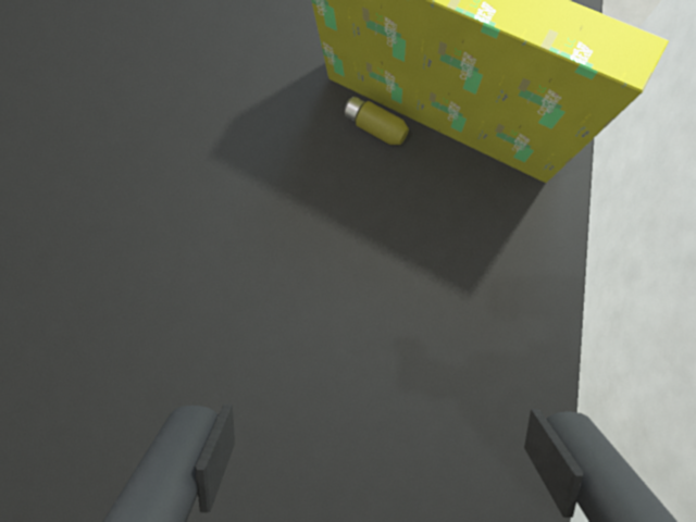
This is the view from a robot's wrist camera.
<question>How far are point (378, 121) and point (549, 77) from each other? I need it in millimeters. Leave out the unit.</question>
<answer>127</answer>
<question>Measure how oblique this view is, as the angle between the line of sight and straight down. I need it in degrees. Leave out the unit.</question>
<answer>11</answer>
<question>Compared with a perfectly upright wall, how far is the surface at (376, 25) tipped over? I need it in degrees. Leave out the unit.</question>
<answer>0</answer>
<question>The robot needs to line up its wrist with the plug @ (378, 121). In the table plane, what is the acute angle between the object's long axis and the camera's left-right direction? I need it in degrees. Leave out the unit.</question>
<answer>33</answer>
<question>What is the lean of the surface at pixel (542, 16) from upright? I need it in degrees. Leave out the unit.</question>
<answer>90</answer>
